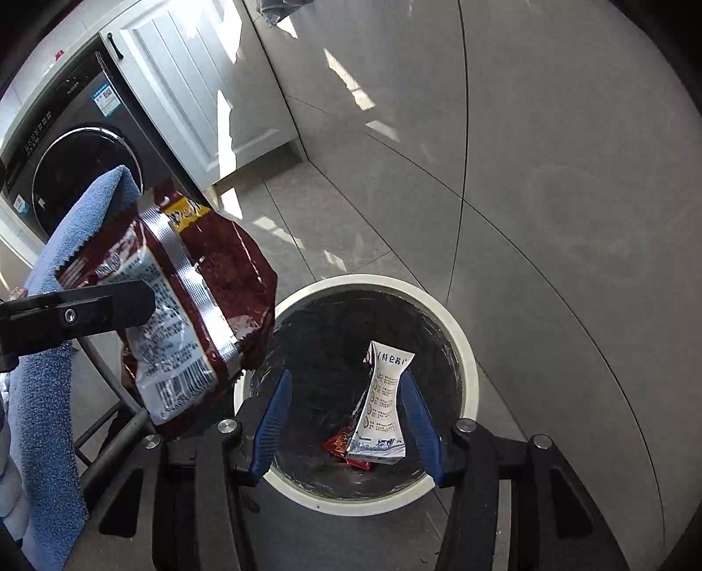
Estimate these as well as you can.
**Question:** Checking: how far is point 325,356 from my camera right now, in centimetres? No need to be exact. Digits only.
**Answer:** 38

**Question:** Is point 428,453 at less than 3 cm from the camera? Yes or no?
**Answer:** No.

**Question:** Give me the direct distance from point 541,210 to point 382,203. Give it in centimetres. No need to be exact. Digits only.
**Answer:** 39

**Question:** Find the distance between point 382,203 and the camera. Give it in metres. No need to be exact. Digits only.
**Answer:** 0.53

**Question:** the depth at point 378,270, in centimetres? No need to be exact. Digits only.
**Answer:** 63

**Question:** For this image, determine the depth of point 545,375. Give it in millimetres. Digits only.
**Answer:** 273

